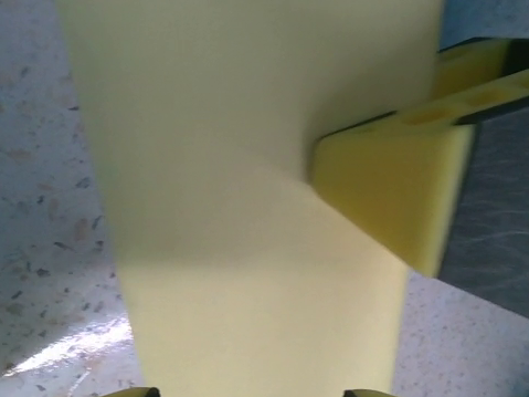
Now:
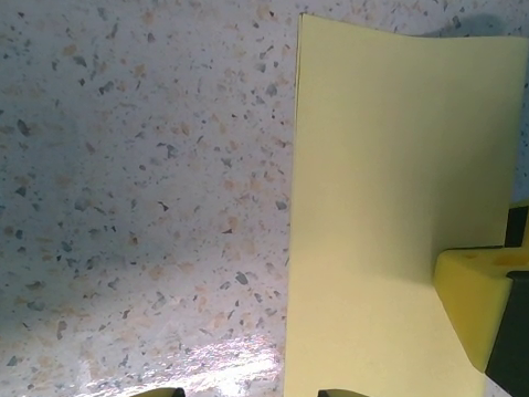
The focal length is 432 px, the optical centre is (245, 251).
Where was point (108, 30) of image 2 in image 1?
out of view
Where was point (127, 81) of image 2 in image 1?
out of view
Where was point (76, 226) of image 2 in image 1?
out of view
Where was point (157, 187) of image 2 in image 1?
out of view
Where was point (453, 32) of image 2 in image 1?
out of view
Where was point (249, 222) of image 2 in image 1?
[106, 96]
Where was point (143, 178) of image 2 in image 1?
out of view
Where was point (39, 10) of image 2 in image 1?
out of view
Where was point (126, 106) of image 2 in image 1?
out of view
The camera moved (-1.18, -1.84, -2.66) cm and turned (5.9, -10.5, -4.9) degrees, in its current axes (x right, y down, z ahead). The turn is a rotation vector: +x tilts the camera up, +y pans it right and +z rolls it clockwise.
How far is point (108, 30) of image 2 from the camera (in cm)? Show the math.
Match in image 1: out of view, so can't triangulate
Depth by eye ~ 10.6 cm
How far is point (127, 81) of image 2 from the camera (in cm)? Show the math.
Match in image 1: out of view, so can't triangulate
Depth by eye ~ 11.0 cm
